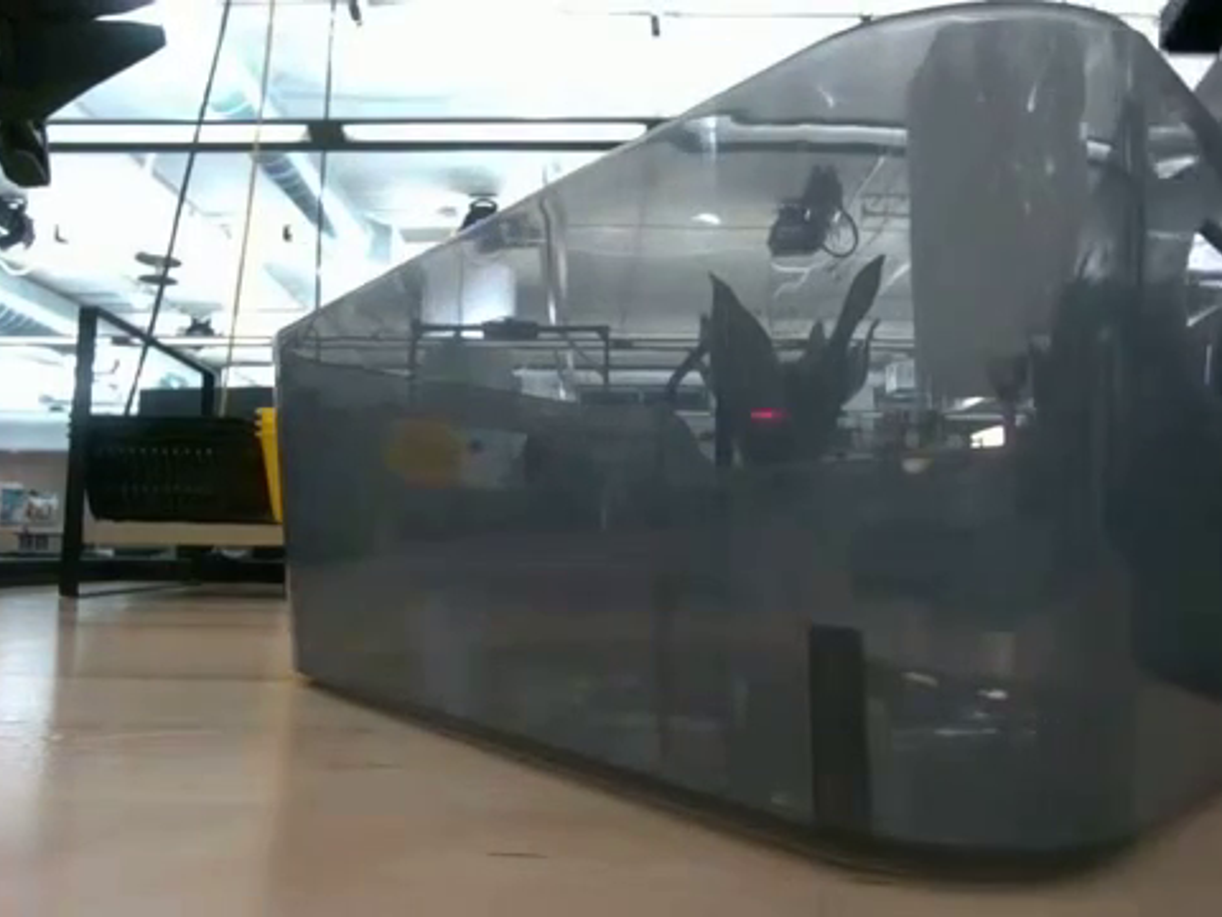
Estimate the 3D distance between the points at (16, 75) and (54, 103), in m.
0.018
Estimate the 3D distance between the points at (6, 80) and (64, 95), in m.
0.024
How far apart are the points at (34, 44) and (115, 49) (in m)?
0.038
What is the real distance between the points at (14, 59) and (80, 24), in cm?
3.6
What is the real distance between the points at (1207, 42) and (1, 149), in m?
0.509
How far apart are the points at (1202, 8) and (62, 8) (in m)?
0.430
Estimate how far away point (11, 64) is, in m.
0.402
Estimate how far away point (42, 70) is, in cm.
40.0
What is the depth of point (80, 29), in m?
0.408
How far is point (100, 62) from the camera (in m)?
0.405
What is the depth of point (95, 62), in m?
0.404
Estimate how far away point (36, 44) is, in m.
0.403
